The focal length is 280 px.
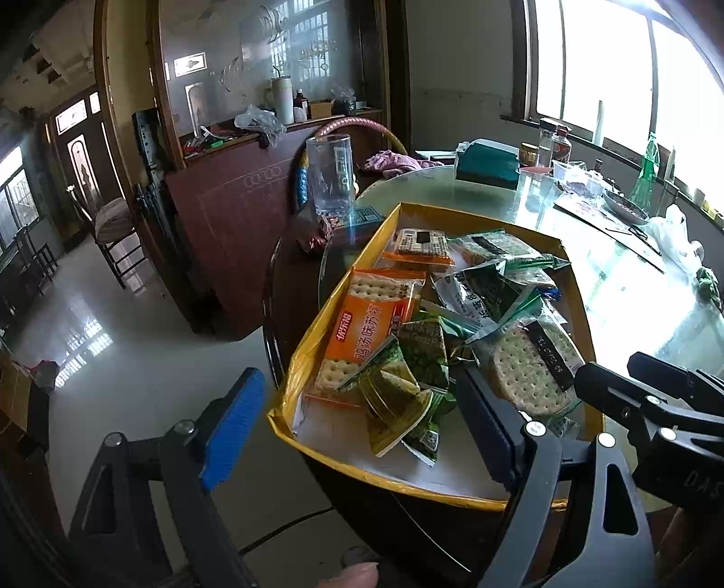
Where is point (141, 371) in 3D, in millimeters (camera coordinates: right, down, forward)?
(-1155, 390, 1113)

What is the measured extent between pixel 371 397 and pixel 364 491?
87mm

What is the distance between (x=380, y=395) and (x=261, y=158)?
123.1 centimetres

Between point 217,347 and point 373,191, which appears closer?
point 373,191

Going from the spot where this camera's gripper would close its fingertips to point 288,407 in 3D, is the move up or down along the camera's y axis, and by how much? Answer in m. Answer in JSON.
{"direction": "down", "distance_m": 0.035}

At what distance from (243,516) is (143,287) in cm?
175.4

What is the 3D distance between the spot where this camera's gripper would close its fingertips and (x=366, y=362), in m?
0.05

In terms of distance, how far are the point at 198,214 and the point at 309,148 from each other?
79.0 centimetres

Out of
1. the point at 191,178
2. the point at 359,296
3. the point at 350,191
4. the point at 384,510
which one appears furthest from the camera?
the point at 191,178

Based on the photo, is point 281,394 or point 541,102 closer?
point 281,394

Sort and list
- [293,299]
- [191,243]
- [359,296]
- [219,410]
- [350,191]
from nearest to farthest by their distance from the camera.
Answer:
[219,410] → [359,296] → [293,299] → [350,191] → [191,243]

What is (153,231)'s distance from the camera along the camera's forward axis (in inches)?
35.35

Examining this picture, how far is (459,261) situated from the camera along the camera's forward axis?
266 millimetres

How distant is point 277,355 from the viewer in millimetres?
281

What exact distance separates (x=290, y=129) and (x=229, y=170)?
358mm

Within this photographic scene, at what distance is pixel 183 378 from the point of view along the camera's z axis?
1093 millimetres

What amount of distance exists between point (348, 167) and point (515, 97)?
154.9 cm

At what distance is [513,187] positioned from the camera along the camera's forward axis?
50.1cm

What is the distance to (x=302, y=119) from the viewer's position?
3.783ft

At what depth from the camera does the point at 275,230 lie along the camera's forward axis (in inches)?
49.72

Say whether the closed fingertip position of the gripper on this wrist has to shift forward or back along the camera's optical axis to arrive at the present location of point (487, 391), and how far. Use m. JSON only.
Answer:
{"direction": "back", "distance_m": 0.041}

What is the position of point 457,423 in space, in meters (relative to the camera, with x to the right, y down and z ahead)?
(0.069, 0.088, 0.174)

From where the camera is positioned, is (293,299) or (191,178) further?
(191,178)

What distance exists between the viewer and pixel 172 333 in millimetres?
1298

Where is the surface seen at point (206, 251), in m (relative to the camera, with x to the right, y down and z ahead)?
(-0.649, -0.198, 1.047)

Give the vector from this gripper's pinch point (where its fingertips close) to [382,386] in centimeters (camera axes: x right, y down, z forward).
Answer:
(1.4, 1.4, 1.9)

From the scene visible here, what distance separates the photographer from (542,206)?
1.561ft
